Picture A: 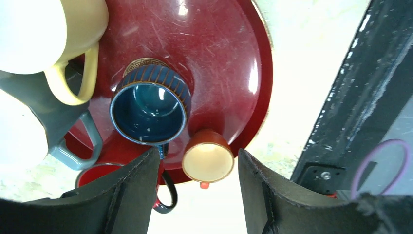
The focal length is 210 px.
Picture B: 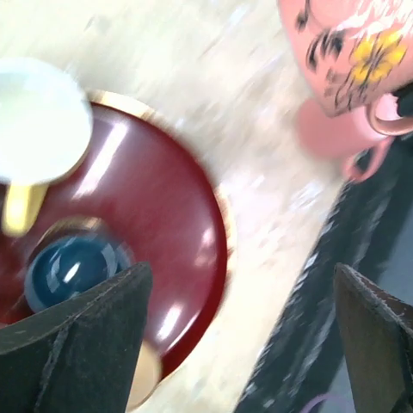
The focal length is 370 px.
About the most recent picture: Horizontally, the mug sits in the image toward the left.
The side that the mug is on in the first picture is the left.
